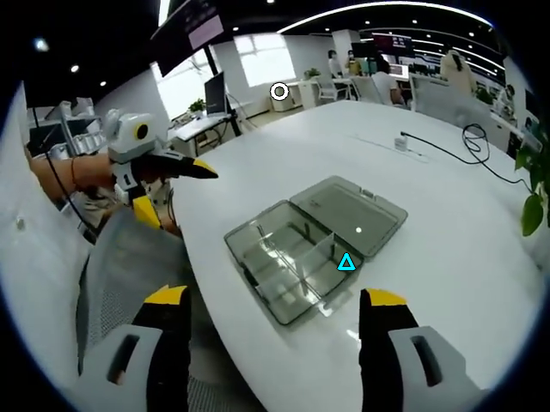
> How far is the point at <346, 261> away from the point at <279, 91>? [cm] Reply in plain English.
Straight-line distance, the point at <346, 261> to the point at <279, 91>: 501.1 cm.
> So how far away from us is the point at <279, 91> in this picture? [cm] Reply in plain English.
The estimated depth of the point at <279, 91> from the camera is 409.0 cm.
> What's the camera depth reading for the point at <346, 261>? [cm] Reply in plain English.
Seen from the camera, the point at <346, 261> lies at a depth of 21.5 cm.
